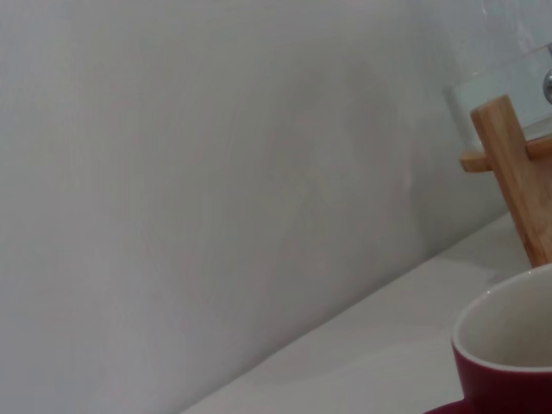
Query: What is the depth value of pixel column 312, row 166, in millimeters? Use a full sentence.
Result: Looking through the camera, pixel column 312, row 166 is about 523 millimeters away.
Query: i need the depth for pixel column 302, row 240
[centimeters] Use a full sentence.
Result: Pixel column 302, row 240 lies at roughly 51.7 centimeters from the camera.
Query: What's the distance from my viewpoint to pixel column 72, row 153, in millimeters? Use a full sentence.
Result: In this image, the depth of pixel column 72, row 153 is roughly 430 millimeters.
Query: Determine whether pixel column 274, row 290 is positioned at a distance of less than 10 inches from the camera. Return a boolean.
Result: False
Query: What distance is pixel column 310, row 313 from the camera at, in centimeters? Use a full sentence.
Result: Relative to the camera, pixel column 310, row 313 sits at a depth of 51.7 centimeters.
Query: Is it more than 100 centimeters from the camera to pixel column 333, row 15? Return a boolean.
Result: False
